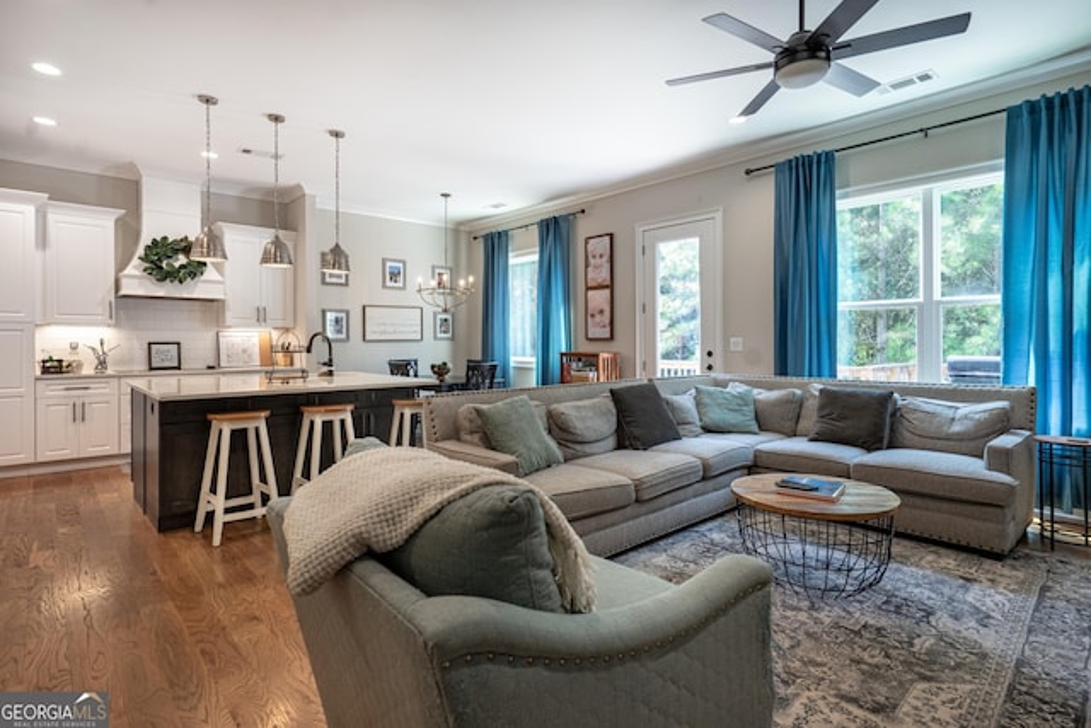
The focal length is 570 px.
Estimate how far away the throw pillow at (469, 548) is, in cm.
99.7
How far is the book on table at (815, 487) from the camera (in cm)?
274.9
